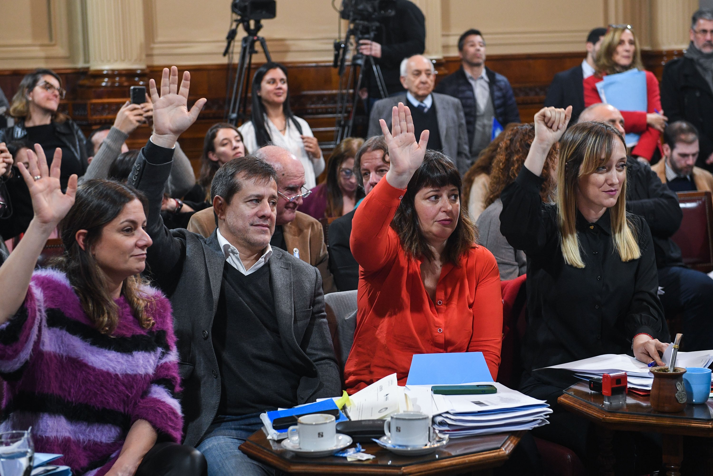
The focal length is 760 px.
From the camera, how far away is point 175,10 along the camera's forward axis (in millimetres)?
6301

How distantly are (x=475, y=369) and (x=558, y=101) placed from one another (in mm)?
3718

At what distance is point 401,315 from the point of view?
2.35 metres

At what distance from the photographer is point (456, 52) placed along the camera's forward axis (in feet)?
22.4

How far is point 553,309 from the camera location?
2496mm

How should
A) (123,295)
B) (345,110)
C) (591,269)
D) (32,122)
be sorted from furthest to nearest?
(345,110), (32,122), (591,269), (123,295)

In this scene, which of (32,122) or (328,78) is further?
(328,78)

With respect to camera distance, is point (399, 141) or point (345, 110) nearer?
point (399, 141)

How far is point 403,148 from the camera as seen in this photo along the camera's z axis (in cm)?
214

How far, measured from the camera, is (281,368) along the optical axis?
2.36m

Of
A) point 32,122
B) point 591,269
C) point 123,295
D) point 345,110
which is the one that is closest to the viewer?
point 123,295

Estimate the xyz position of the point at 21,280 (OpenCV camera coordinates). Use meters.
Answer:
(-0.75, 0.10, 1.70)

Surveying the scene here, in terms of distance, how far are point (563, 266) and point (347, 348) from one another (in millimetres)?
771

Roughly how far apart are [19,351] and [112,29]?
189 inches

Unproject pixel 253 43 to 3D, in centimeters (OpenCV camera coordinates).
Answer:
(-76, -144, 561)

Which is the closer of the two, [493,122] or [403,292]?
[403,292]

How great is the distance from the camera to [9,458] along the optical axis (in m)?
1.48

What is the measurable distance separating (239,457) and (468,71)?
4.05 metres

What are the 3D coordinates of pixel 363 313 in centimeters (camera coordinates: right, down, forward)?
(2, 24, 242)

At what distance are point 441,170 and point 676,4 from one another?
17.9 ft

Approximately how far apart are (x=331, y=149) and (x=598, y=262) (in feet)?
12.8

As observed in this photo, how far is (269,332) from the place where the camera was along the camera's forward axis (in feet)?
7.77

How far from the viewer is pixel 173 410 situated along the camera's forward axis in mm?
2023
